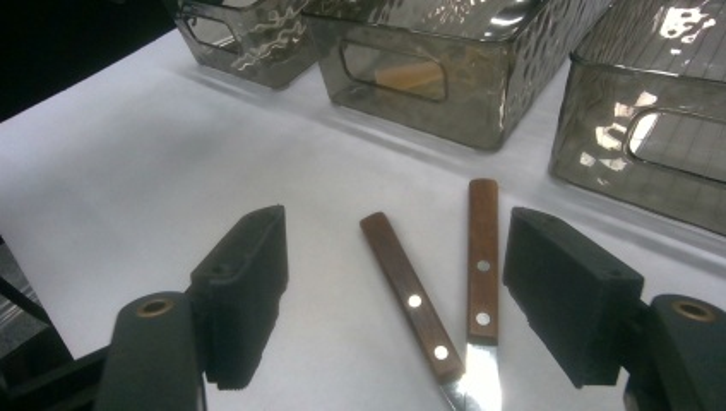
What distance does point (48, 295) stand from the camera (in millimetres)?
239

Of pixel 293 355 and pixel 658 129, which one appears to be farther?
pixel 658 129

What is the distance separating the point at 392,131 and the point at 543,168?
10.7 centimetres

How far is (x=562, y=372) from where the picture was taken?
0.508 ft

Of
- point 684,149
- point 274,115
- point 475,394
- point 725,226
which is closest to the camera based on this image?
point 475,394

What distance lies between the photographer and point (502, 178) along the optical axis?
22.8cm

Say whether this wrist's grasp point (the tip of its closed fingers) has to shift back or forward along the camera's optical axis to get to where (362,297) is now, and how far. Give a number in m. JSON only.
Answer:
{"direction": "forward", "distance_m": 0.082}

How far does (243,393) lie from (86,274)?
0.15 m

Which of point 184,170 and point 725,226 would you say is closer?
point 725,226

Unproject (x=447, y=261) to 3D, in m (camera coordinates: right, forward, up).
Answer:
(0.046, 0.199, -0.030)

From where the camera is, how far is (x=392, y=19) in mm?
341

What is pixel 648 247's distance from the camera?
183 mm

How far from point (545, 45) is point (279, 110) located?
0.689 ft

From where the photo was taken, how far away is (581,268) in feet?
0.23

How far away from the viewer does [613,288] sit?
0.07m

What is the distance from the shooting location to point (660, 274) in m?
0.17

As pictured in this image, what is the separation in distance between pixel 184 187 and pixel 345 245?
145 millimetres

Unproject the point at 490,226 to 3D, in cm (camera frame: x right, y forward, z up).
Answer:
(6.7, 19.6, -1.1)

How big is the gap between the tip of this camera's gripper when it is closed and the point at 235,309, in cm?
5.7

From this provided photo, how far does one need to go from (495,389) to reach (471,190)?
105mm

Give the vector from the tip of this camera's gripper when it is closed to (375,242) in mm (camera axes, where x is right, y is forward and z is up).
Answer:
(-2, 92, -14)

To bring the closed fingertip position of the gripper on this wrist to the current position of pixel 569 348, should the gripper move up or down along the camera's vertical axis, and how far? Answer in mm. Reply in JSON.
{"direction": "down", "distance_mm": 23}

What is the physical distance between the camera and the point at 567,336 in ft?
0.25

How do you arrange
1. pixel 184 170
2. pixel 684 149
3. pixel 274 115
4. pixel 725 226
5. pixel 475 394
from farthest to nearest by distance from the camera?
pixel 274 115
pixel 184 170
pixel 684 149
pixel 725 226
pixel 475 394

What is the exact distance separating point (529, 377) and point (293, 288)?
123mm

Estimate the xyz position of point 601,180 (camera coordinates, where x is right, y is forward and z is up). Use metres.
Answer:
(0.128, 0.199, 0.013)
